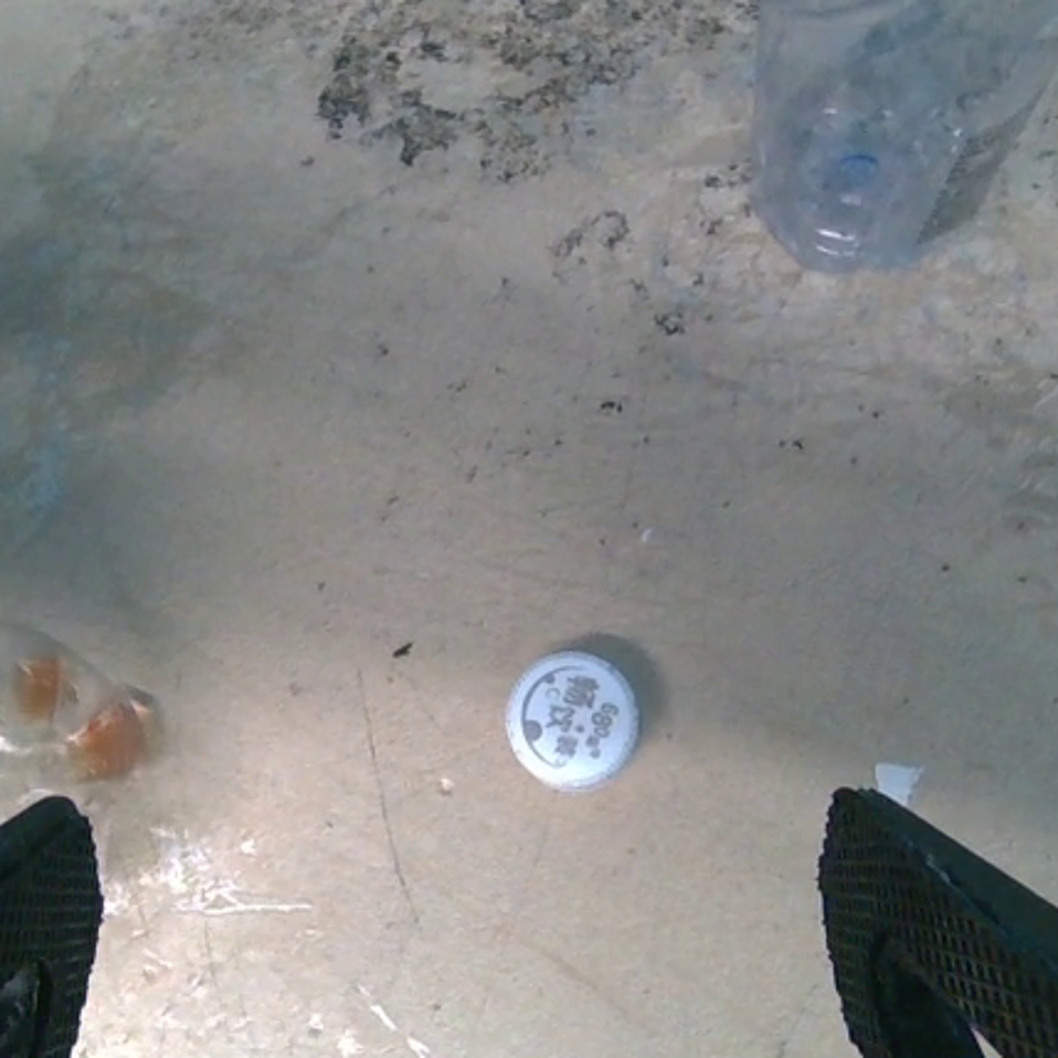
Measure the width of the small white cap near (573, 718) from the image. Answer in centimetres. 2.9 cm
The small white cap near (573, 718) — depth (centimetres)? 21.0 cm
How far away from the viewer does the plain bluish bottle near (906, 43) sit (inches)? 6.3 in
